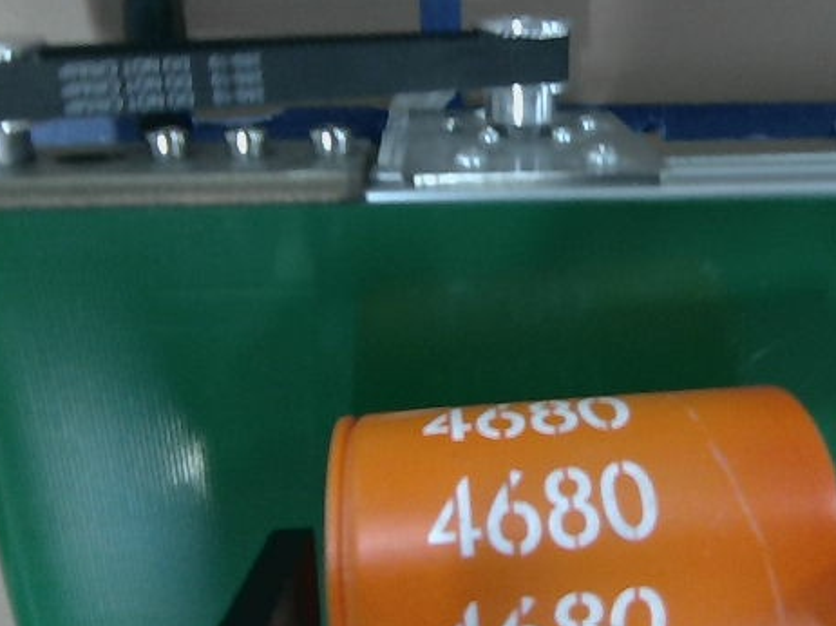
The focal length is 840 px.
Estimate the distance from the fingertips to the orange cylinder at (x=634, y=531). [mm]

35

